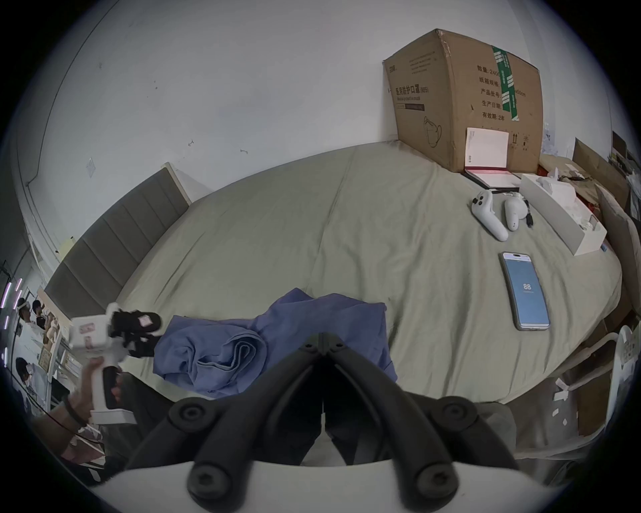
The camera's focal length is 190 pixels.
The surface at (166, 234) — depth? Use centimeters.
roughly 84.6 cm
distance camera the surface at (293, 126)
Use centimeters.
roughly 90.5 cm
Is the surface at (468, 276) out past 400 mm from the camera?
no
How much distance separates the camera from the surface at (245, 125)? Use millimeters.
roughly 880 mm
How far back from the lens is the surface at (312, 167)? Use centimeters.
roughly 80.2 cm
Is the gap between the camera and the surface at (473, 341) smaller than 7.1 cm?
no
